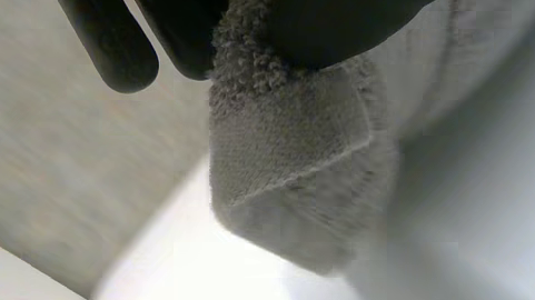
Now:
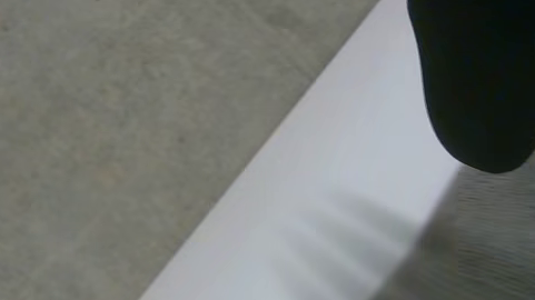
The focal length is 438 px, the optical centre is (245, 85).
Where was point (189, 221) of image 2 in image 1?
[194, 157]
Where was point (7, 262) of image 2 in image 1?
[36, 189]
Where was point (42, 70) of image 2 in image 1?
[63, 20]
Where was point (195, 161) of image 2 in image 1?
[199, 105]
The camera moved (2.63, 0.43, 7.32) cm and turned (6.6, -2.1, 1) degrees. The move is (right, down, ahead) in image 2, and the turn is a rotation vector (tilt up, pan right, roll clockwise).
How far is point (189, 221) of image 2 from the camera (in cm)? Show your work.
Match in image 1: (194, 157)
Lens distortion: small
With the camera's turn undone = (194, 157) rotated by (-6.6, 2.1, -1) degrees = (211, 210)
Parallax in x = 211 - 189 = 22 px
Pixels from centre = 211 - 245 = -34 px
Depth = (focal length * move right - pixels from centre * move ahead) / parallax = (438 * 2.63 - (-34) * 7.32) / 22 = (1151.94 - (-248.88)) / 22 = 1400.82 / 22 = 63.7 cm
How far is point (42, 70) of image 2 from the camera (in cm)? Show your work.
Match in image 1: (63, 20)
Lens distortion: small
With the camera's turn undone = (63, 20) rotated by (-6.6, 2.1, -1) degrees = (83, 74)
Parallax in x = 83 - 42 = 41 px
Pixels from centre = 83 - 245 = -162 px
Depth = (focal length * move right - pixels from centre * move ahead) / parallax = (438 * 2.63 - (-162) * 7.32) / 41 = (1151.94 - (-1185.84)) / 41 = 2337.78 / 41 = 57.0 cm
